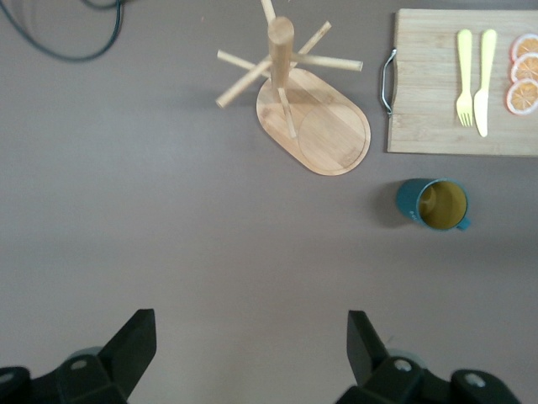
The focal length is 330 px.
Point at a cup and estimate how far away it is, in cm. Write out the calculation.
Pixel: (435, 204)
Endpoints: (397, 204), (467, 204)
Apparent size = 467 - 397 = 70 px
Real size: about 10.9 cm
Depth = focal length * real size / apparent size = 330 * 10.9 / 70 = 51.4 cm
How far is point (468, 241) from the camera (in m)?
0.603
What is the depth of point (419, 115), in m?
0.564
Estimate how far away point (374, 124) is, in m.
0.583
